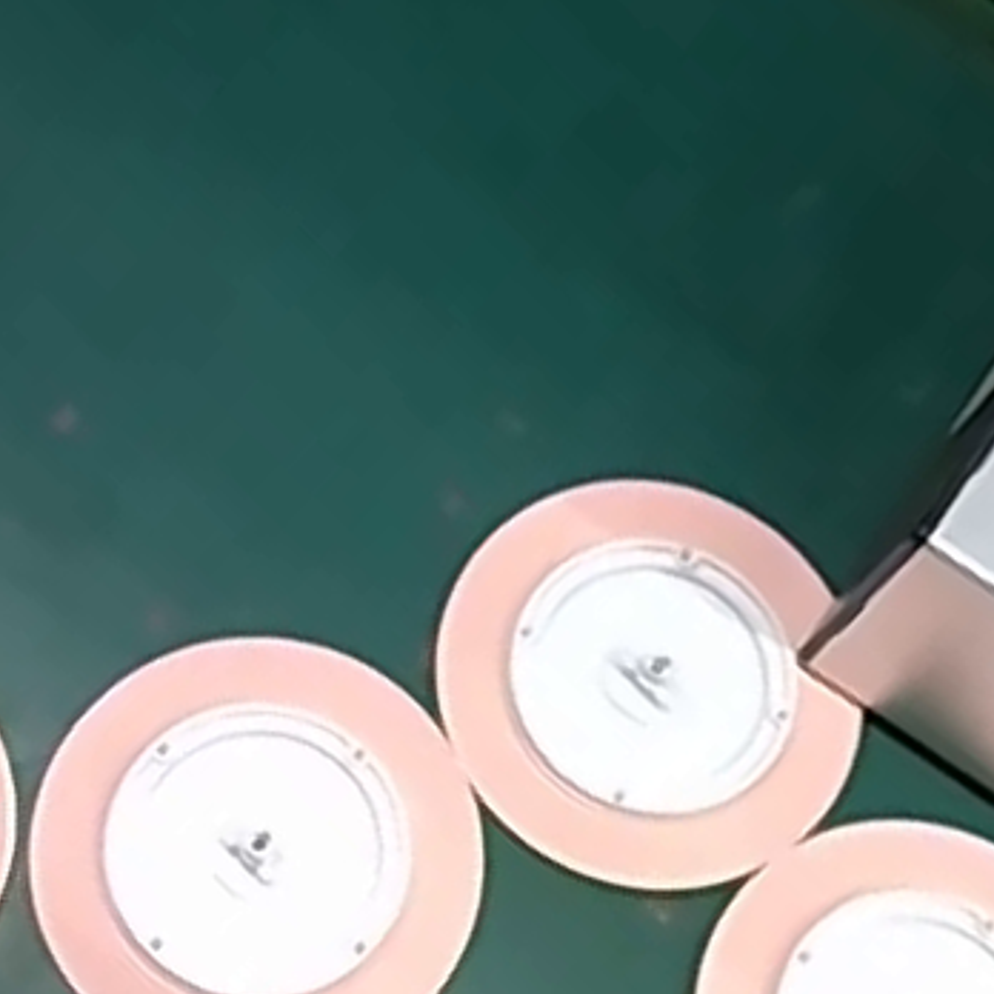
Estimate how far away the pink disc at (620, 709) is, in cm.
42.3
